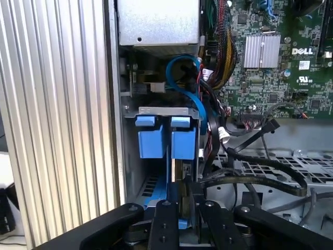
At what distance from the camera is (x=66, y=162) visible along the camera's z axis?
38.2 cm

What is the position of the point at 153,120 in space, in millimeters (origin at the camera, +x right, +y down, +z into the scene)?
(-12, -6, 183)

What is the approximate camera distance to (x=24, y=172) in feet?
1.321

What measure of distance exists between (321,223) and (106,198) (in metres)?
0.332

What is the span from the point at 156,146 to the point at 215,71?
120 mm

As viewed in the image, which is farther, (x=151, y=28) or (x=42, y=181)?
(x=42, y=181)

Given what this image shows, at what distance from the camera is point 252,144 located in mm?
326

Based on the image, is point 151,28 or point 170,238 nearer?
point 170,238

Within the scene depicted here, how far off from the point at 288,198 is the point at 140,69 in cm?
22.6

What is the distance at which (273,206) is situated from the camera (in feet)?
0.805

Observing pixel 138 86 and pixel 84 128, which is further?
pixel 84 128

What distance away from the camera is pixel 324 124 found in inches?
11.98

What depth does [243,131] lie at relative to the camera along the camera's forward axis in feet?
0.996

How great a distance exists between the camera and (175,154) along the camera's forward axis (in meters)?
0.189

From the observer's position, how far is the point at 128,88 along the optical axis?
20.0cm

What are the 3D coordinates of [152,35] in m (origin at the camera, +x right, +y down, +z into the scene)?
(-0.011, -0.071, 0.158)

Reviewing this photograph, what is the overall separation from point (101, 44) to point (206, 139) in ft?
0.751
